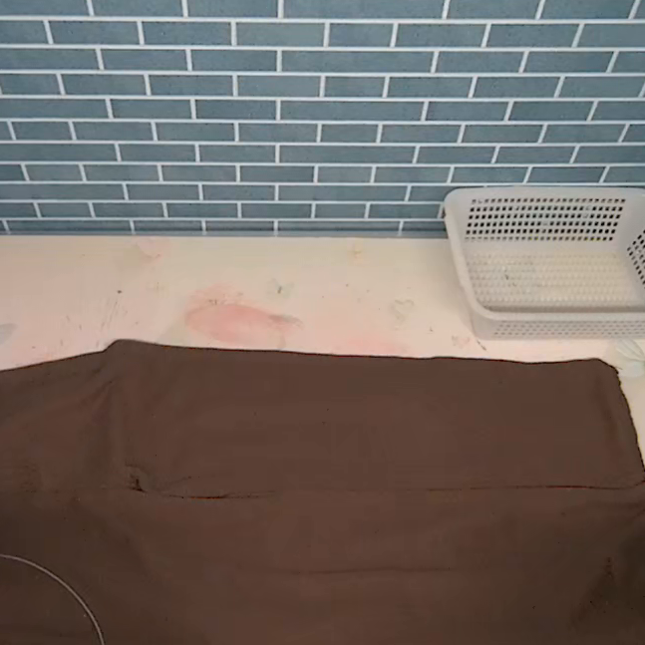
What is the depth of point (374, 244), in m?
1.24
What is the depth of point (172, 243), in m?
1.23
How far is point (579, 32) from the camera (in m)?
0.99
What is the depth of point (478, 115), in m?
1.08
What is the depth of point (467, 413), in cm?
99.9
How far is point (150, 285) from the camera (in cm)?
116.6
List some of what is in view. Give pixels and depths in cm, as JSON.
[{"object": "white plastic basket", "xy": [532, 262], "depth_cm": 120.0}, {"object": "brown trousers", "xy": [146, 505], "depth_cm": 90.9}]
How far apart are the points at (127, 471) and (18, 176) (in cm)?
53.5
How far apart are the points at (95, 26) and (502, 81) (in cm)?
57.1
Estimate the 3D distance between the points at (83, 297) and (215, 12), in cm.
47.6
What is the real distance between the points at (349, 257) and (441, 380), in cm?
27.5
